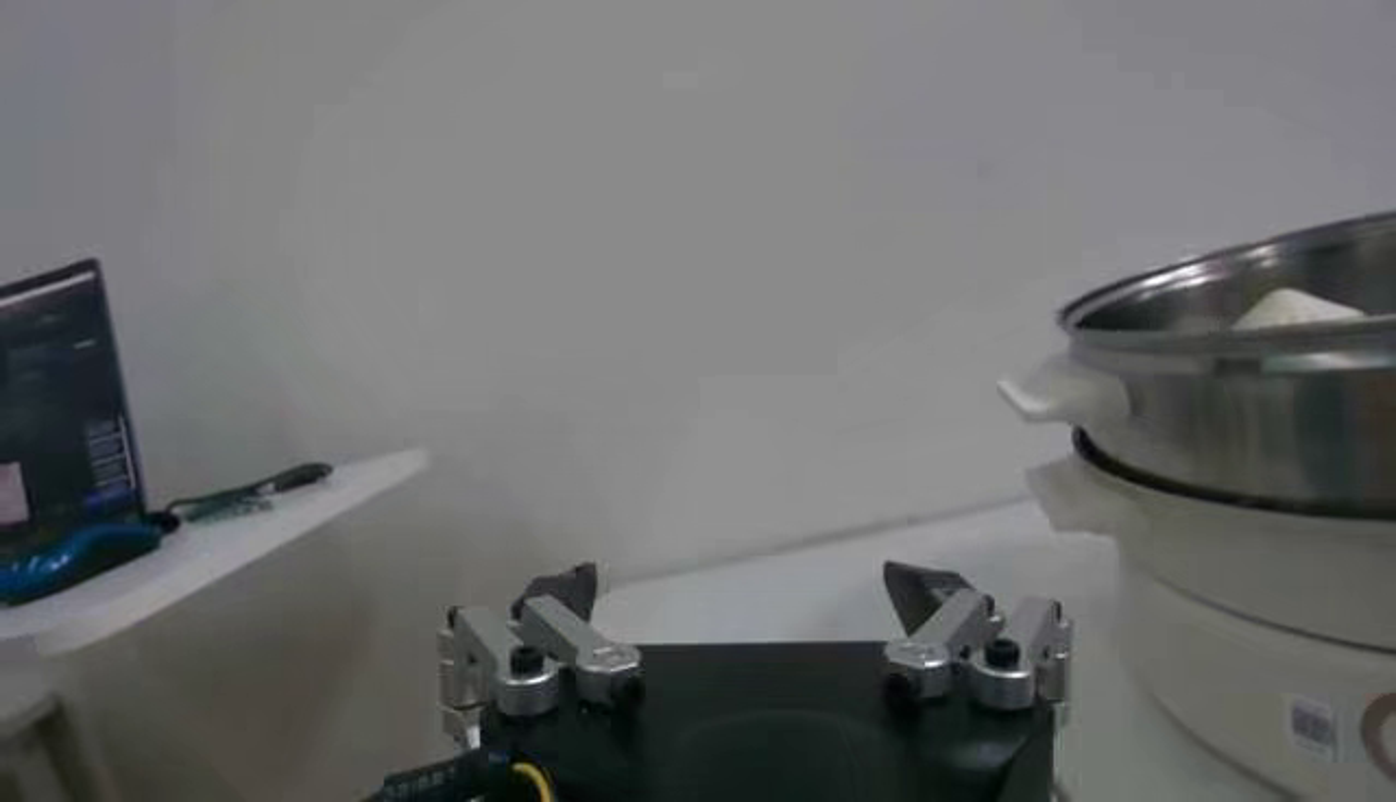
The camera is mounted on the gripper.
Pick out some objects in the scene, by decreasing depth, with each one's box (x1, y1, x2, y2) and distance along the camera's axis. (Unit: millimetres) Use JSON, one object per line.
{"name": "black laptop", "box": [0, 259, 144, 558], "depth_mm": 677}
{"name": "white food item", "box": [1232, 288, 1365, 331], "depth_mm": 392}
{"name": "white electric steamer pot", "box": [1001, 216, 1396, 800], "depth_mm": 278}

